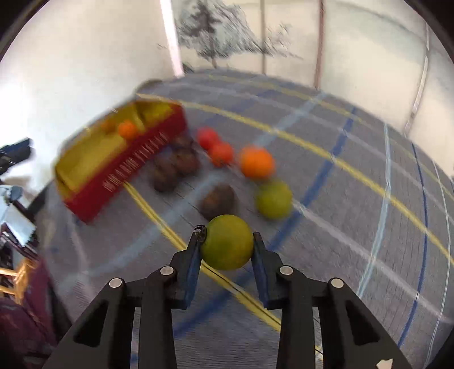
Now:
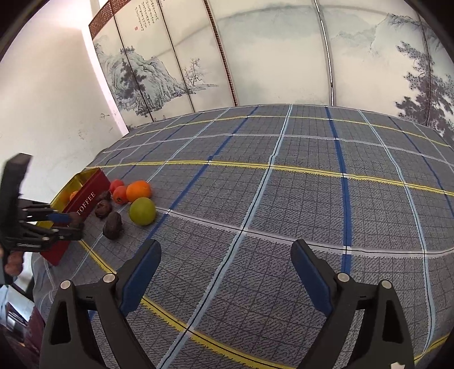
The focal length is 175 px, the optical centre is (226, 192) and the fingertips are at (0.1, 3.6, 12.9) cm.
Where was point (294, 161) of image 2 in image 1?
[402, 199]
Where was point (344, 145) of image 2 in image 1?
[427, 198]
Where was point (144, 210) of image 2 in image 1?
[282, 200]
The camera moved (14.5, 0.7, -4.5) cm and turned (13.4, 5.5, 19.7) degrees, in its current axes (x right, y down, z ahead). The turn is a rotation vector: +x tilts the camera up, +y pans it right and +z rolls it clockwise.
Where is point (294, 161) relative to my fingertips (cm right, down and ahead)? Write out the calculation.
In image 1: (402, 199)
Lens distortion: too large to triangulate
Depth: about 23.6 cm
Right of the camera: about 9.9 cm
Down from the camera: about -4.5 cm
From the fingertips = (right, down, depth) - fingertips = (9.9, -4.5, 23.6) - (0.1, 3.6, 12.9) = (9.8, -8.1, 10.7) cm
Would the fingertips close on that exact spot? no
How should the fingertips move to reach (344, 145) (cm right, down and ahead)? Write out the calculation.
In image 1: (427, 198)
Lens distortion: too large to triangulate
Depth: about 23.9 cm
Right of the camera: about 20.0 cm
Down from the camera: about -8.1 cm
From the fingertips = (right, down, depth) - fingertips = (20.0, -8.1, 23.9) - (0.1, 3.6, 12.9) = (19.9, -11.7, 11.0) cm
Would the fingertips close on that exact spot? no
